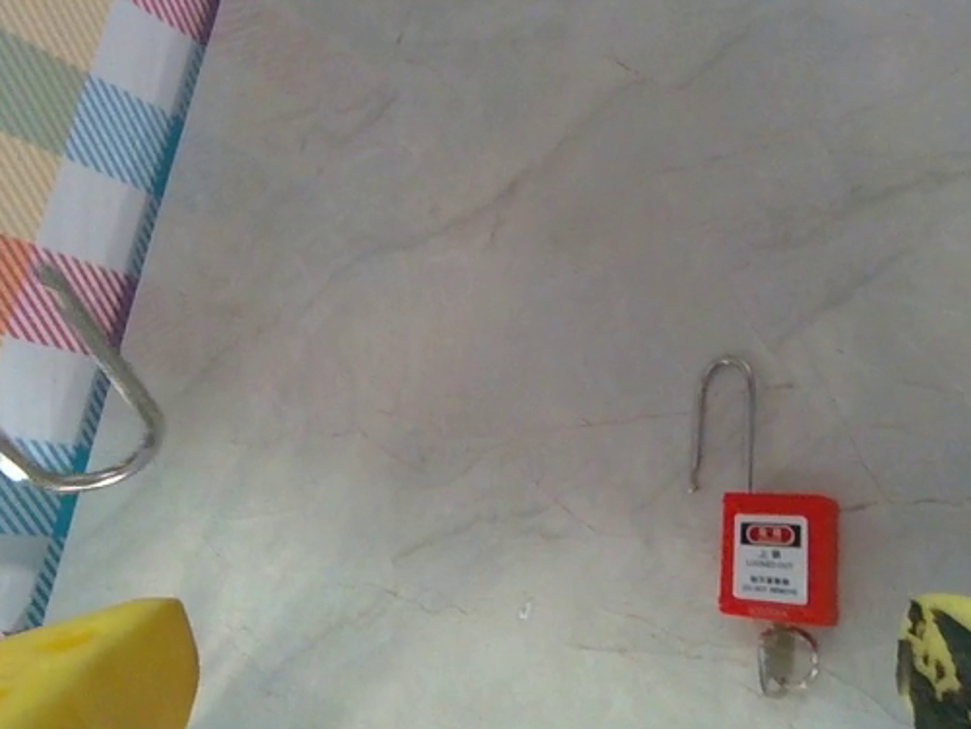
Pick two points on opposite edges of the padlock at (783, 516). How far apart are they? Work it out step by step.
Actual size ≈ 4.2 cm
Edges: (724, 532), (837, 503)
Size in pixels = √((837 − 724)² + (532 − 503)²) = 117 px
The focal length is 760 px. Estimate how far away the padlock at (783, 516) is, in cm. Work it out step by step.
Depth = focal length × actual size / size in pixels = 760 × 4.2 / 117 = 27.3 cm
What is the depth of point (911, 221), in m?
0.29
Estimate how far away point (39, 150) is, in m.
0.70
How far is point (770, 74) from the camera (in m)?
0.35
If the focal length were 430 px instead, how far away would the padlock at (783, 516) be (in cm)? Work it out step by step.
Depth = focal length × actual size / size in pixels = 430 × 4.2 / 117 = 15.4 cm
